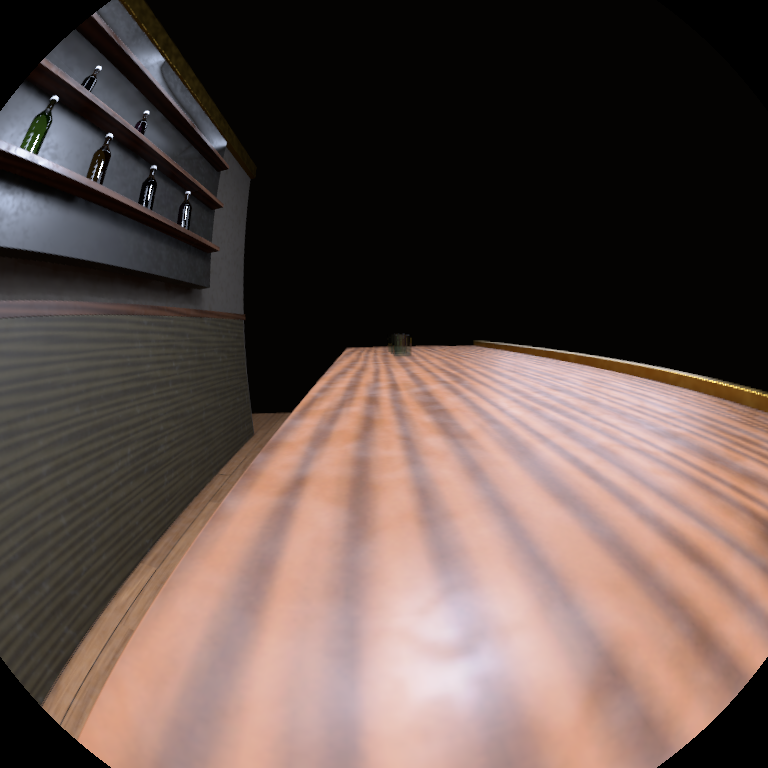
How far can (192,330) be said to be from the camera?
1709mm

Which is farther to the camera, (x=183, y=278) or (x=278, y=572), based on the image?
(x=183, y=278)

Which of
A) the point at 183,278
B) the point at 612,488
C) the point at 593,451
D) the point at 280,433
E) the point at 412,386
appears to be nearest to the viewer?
the point at 612,488

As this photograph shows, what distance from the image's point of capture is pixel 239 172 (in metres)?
2.09

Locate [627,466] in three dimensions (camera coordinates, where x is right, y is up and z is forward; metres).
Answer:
(0.211, -0.071, 0.175)

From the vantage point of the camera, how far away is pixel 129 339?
105.4cm

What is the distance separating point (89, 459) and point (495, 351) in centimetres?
207.3

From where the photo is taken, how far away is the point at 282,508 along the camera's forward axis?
162 millimetres

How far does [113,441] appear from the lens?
90.8 cm

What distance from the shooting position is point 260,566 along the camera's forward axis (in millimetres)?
110

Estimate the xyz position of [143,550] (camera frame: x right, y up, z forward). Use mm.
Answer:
(-1288, -892, 940)

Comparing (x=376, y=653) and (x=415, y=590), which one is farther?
(x=415, y=590)

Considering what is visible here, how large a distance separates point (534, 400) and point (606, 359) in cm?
60.0

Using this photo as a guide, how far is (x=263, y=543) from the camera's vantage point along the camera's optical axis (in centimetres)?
12.7

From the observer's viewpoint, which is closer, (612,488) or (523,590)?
(523,590)

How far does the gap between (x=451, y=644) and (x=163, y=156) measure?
1812 mm

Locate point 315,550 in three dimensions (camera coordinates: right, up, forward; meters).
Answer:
(-0.035, -0.086, 0.126)

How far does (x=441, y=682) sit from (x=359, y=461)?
0.609 ft

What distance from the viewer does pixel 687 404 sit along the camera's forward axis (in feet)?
1.01

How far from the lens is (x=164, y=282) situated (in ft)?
4.38

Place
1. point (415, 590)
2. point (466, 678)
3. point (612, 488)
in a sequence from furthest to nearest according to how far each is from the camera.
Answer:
point (612, 488), point (415, 590), point (466, 678)

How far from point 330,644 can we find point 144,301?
1826 mm

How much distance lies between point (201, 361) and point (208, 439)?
60.8 centimetres
